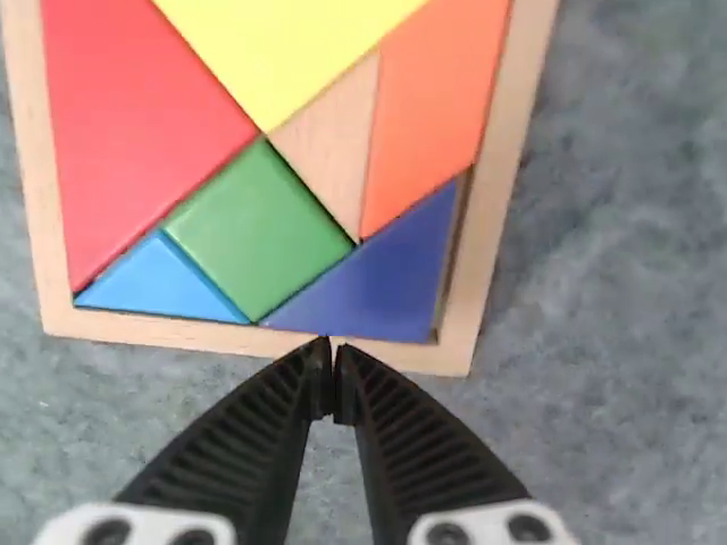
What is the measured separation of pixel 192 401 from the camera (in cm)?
16.4

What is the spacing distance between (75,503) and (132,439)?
0.038 m

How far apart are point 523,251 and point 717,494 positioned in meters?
0.114

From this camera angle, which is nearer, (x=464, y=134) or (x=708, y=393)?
(x=464, y=134)

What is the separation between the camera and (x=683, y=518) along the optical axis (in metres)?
0.176

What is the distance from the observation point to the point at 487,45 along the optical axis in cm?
11.8

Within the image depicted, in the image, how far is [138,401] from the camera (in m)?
0.164

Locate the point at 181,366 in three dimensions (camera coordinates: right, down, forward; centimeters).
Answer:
(-5.4, 3.1, 15.9)

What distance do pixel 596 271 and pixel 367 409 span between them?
0.266ft

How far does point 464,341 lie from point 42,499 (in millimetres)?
157

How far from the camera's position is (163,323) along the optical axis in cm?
14.9

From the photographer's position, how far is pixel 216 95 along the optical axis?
0.395 ft

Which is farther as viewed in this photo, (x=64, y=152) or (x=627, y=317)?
(x=627, y=317)

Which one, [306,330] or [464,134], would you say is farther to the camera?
[306,330]

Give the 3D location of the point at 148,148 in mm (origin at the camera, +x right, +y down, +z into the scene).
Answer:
(-50, -28, 125)

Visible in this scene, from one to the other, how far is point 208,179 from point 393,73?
0.052m

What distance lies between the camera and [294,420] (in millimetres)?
103

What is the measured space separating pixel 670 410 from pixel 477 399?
0.060m

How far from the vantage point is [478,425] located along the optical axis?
16.4 cm

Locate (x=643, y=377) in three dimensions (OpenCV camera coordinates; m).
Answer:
(0.086, 0.033, 0.156)

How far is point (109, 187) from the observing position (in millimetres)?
129
